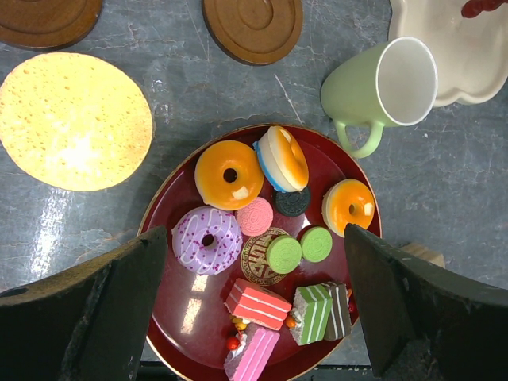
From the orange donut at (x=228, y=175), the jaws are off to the right as seen in the photo.
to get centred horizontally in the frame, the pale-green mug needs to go left.
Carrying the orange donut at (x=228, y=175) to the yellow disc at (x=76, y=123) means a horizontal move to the left in the frame.
